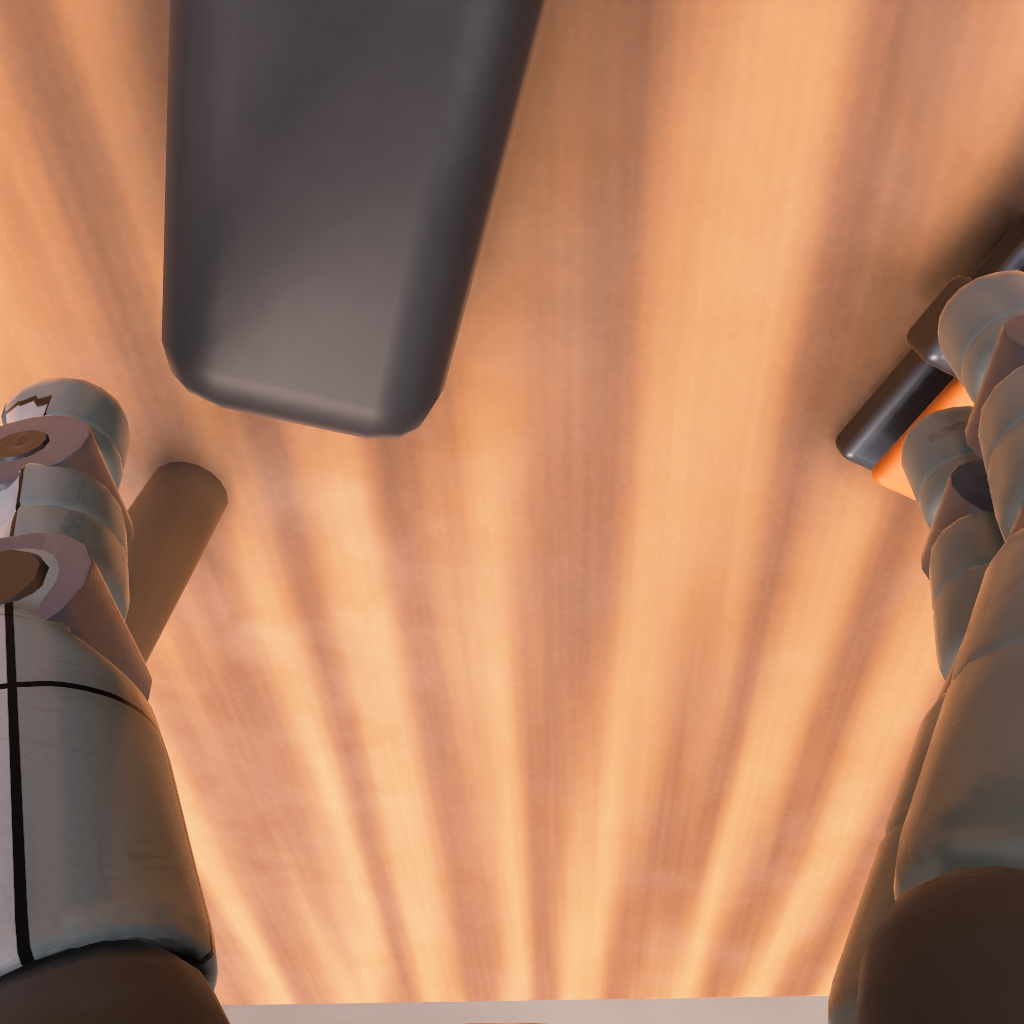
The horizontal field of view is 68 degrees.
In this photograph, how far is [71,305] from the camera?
18.5cm

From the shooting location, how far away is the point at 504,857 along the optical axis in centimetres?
33.7

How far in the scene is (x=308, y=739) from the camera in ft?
0.943

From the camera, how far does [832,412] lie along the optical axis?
0.202 m

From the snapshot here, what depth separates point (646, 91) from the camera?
0.514 feet

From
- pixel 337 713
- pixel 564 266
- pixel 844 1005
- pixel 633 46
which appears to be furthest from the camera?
pixel 337 713

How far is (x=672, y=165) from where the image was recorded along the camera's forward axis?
0.165m

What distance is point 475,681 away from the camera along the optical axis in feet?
0.876

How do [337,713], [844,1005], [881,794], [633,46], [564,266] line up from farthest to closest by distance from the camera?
[881,794]
[337,713]
[564,266]
[633,46]
[844,1005]

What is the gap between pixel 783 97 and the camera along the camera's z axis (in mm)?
157

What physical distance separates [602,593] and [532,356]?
85mm

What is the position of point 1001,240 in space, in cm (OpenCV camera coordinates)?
(11.2, -6.2, 17.3)

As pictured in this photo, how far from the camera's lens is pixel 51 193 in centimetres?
17.0

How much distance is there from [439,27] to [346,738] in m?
0.243

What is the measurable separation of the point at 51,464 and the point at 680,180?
0.447 feet

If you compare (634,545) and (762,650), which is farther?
(762,650)

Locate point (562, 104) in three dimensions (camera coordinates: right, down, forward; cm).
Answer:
(1.1, -8.5, 15.8)

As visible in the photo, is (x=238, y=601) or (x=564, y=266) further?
(x=238, y=601)

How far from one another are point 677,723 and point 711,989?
238 mm

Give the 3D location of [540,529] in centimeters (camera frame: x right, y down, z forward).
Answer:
(0.9, 0.5, 22.6)

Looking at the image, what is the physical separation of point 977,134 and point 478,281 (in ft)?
0.368

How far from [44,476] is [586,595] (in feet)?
0.556

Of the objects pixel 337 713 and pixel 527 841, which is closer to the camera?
pixel 337 713
